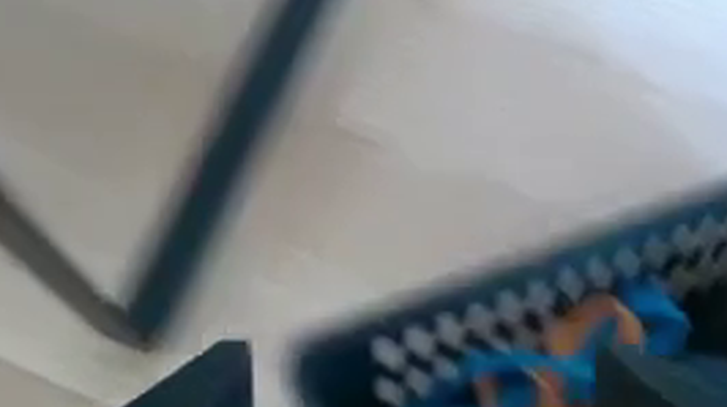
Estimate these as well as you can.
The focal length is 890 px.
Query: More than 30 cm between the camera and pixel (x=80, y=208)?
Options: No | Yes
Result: No
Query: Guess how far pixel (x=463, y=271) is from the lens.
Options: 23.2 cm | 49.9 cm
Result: 23.2 cm
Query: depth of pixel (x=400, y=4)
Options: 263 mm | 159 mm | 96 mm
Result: 263 mm
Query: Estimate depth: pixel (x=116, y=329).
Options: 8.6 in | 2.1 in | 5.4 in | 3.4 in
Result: 8.6 in
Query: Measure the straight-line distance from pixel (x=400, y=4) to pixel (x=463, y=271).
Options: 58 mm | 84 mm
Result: 84 mm
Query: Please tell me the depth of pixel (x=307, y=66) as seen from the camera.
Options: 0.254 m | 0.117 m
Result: 0.254 m
